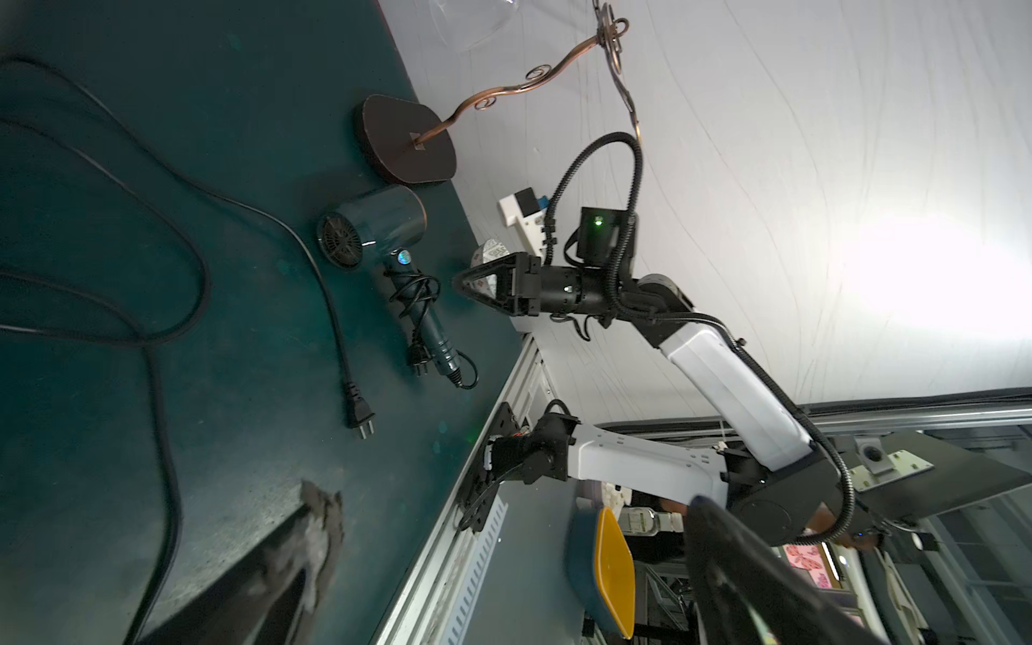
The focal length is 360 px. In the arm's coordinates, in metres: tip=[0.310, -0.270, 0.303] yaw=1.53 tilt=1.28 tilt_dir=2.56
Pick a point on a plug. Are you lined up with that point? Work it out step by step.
Plug: pixel (356, 408)
Spot straight below the gripper: (107, 519)
Offset right in the image ≈ 0.154 m
Offset up in the image ≈ 0.097 m
Image right, in the arm's axes = (cos(yaw), sin(yaw)) = (cos(1.53), sin(1.53)) = (0.041, 0.999)
Image up, in the arm's axes = (-sin(yaw), cos(yaw)) = (-0.999, 0.041)
Move = offset right × image right + offset up × image up = 0.154 × (0.041, 0.999) + 0.097 × (-0.999, 0.041) = (-0.091, 0.158) m
Goal = tip + move = (0.310, -0.270) + (-0.091, 0.158) = (0.219, -0.112) m
Length of the move = √((-0.091)² + 0.158²) = 0.182 m
Lined up (within 0.02 m)? 0.182 ≥ 0.02, so no
